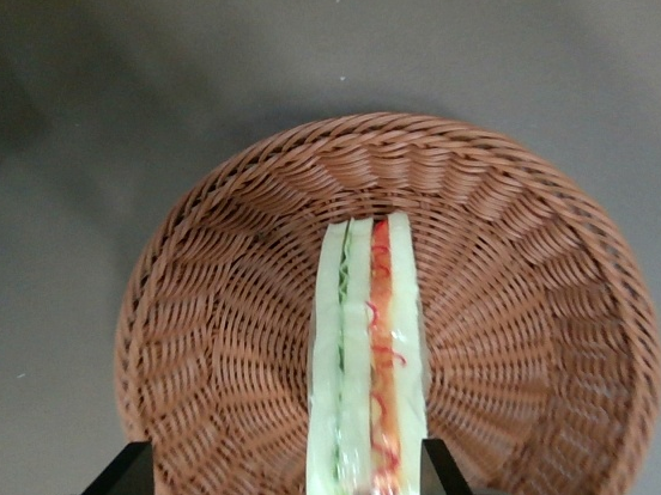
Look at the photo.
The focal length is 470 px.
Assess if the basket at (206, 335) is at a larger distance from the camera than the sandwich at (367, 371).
Yes.
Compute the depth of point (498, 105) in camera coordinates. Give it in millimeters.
The depth is 274 mm.
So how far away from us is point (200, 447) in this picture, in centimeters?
Estimated at 28.1 cm.
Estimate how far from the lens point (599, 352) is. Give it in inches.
Estimated at 9.8 in.
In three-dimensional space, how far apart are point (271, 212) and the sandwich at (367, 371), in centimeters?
It's about 10.7 cm.
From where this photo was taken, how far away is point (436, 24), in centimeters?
It's 27.1 cm away.
